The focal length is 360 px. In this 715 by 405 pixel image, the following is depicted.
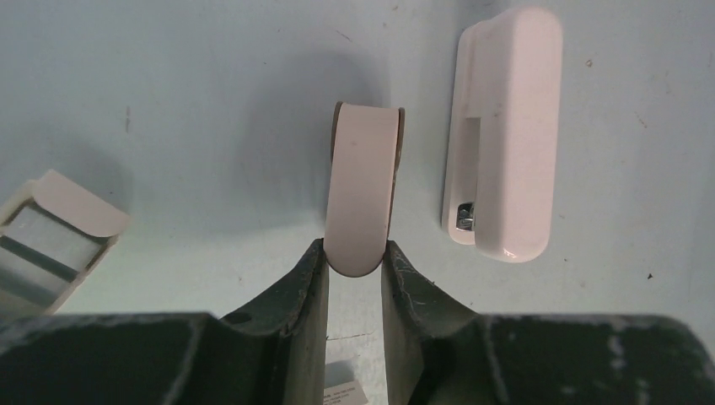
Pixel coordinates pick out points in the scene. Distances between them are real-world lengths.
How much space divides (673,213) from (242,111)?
289 millimetres

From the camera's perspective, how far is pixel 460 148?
0.169m

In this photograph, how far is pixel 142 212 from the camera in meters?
0.140

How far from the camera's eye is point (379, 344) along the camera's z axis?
0.189 metres

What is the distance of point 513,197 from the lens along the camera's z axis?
143 mm

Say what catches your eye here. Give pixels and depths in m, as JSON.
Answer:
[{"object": "stapler", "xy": [518, 135], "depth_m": 0.141}]

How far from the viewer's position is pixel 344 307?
17.8 centimetres

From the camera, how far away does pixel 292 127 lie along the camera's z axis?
153 mm

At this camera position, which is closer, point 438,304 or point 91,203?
point 438,304

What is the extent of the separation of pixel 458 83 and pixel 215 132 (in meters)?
0.109

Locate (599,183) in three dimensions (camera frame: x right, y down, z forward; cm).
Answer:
(14.6, -1.2, 21.9)

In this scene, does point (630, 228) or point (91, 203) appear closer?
point (91, 203)

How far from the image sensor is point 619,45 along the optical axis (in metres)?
0.203

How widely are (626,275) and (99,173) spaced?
0.307 metres

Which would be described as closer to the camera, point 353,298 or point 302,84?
point 302,84

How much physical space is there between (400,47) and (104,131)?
12.3 cm

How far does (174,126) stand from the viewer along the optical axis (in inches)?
5.42

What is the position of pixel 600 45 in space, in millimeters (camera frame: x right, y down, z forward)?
(133, -87, 198)
